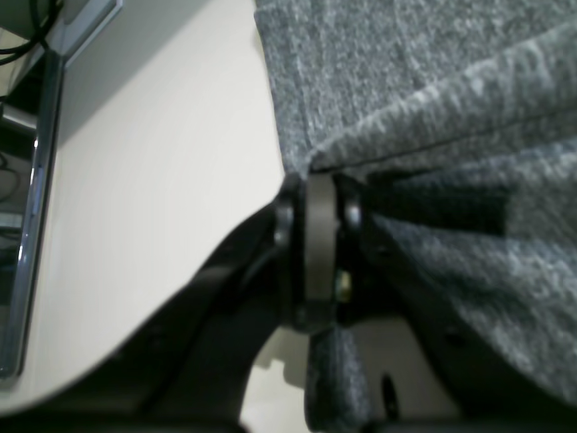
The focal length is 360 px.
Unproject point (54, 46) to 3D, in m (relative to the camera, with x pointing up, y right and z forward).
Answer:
(0.220, -0.301, 0.492)

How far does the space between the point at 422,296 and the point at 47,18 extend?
24.57 inches

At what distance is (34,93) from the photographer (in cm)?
44.9

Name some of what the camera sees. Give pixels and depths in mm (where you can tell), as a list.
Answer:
- T-shirt (547, 81)
- bare table (161, 149): 264 mm

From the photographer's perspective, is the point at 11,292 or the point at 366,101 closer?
the point at 366,101

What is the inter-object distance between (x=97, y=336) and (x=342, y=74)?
0.780ft

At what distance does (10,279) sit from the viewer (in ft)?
1.21

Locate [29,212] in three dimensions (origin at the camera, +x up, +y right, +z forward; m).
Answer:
(0.004, -0.264, 0.389)

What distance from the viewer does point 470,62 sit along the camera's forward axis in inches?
5.05

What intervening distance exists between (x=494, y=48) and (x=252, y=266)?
11.5 cm

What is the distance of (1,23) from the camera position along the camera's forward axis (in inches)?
20.15

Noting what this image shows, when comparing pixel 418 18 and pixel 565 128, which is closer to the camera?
pixel 565 128

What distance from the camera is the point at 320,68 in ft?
0.58

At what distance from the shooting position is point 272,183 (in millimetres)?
181

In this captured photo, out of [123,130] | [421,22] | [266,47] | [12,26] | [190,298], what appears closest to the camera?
[190,298]

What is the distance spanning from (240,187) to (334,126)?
2.46 inches

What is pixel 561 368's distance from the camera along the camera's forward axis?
0.09 m

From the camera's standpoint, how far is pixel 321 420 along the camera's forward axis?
0.397 feet
